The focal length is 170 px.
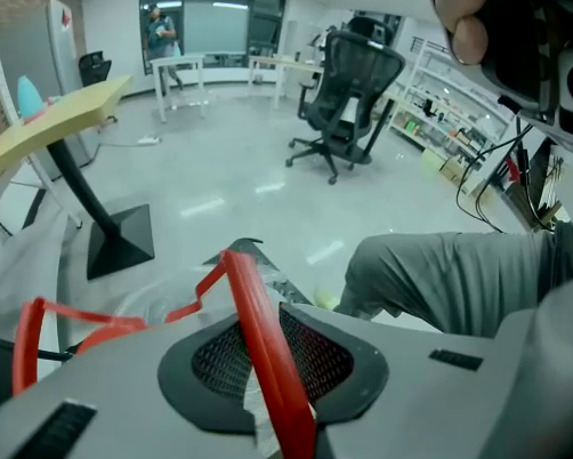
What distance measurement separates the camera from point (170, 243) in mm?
817

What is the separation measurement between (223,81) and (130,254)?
4775mm

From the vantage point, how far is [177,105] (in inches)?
78.56

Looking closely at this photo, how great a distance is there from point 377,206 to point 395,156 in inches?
57.00

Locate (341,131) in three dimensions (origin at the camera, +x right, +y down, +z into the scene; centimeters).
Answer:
(41.0, -68.8, 111.2)

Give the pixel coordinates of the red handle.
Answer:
[244,303]

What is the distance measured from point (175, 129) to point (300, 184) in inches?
62.27

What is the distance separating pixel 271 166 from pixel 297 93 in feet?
11.293

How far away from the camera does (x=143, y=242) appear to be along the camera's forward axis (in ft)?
2.459

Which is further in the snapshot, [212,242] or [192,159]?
[192,159]

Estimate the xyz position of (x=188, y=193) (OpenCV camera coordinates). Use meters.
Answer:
(-0.662, -0.243, 1.043)

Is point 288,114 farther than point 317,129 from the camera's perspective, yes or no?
Yes

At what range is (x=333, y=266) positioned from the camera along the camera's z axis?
38.66 inches

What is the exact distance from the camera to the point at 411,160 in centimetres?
236.1

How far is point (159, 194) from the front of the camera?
3.211 feet

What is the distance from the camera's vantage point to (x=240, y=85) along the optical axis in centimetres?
333.7

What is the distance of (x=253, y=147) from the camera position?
1.536 m

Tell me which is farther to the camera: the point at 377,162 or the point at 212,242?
the point at 377,162
